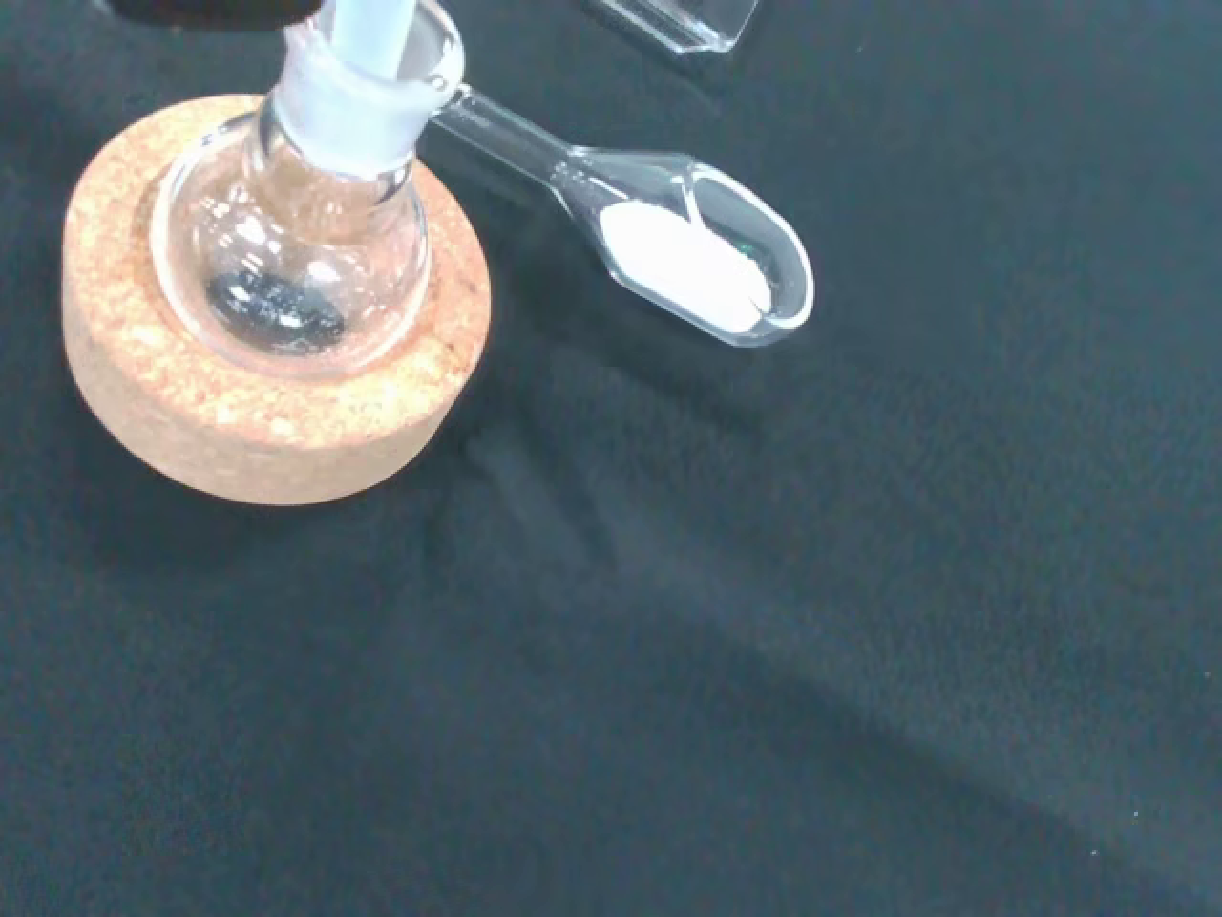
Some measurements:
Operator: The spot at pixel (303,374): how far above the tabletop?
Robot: It's 29 millimeters up.
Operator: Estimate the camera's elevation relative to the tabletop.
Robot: The camera is at 223 millimeters.
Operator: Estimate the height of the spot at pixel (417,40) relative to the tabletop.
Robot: It's 90 millimeters up.
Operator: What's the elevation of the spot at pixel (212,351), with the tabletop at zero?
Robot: It's 30 millimeters up.
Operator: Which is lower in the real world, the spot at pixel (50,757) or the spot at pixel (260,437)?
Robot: It's the spot at pixel (50,757).
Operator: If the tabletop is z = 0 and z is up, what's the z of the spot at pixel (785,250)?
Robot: Its height is 17 millimeters.
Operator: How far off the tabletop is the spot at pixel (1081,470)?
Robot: Its height is 0 millimeters.
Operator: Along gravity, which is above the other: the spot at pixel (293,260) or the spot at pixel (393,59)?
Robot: The spot at pixel (393,59) is higher.
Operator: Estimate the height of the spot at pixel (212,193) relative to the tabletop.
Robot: Its height is 41 millimeters.
